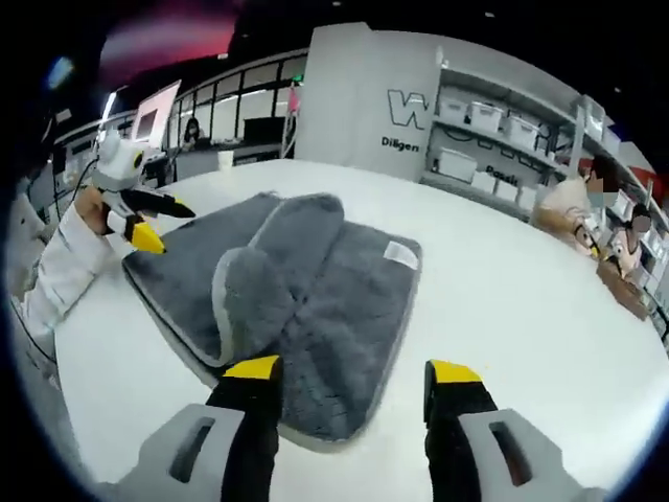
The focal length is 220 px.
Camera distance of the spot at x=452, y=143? 81.4 inches
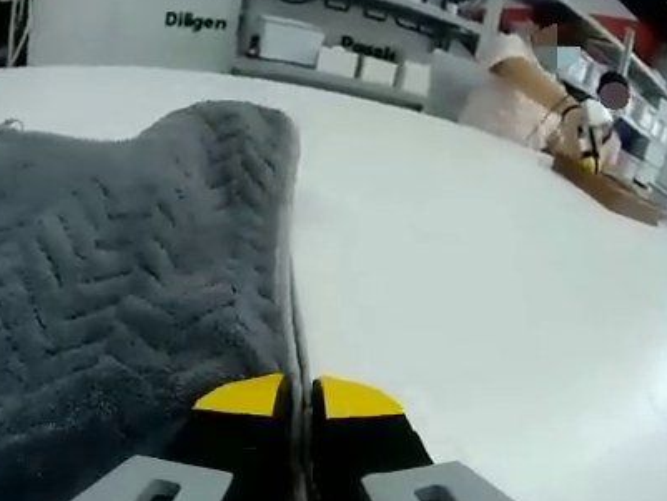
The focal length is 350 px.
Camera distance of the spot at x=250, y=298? 5.7 inches
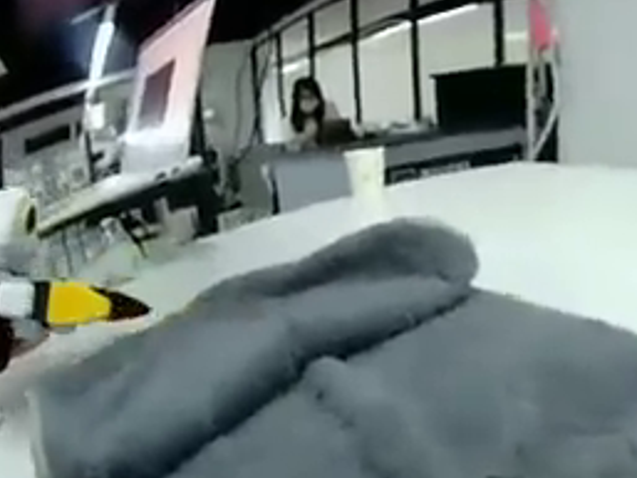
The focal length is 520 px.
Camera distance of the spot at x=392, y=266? 15.0 inches
